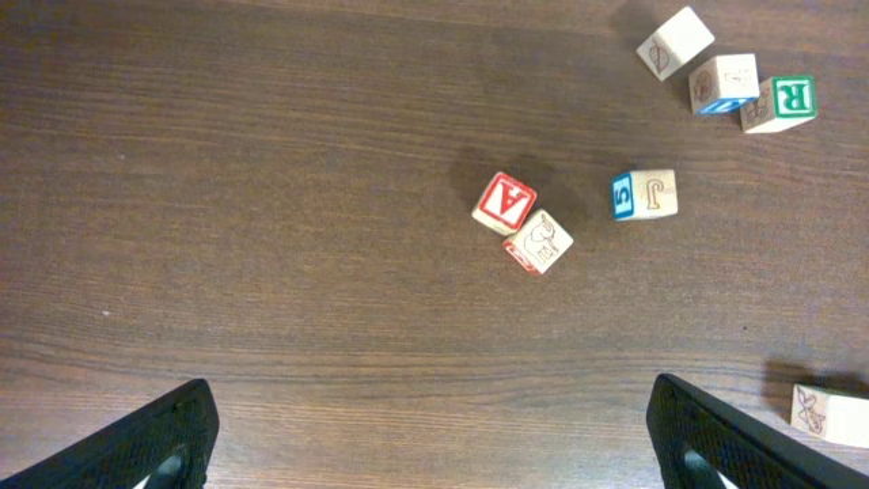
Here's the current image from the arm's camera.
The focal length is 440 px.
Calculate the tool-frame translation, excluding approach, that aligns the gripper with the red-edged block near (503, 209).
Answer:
4.4 cm right, 3.3 cm down.
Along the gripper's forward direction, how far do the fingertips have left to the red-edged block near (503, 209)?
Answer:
19.6 cm.
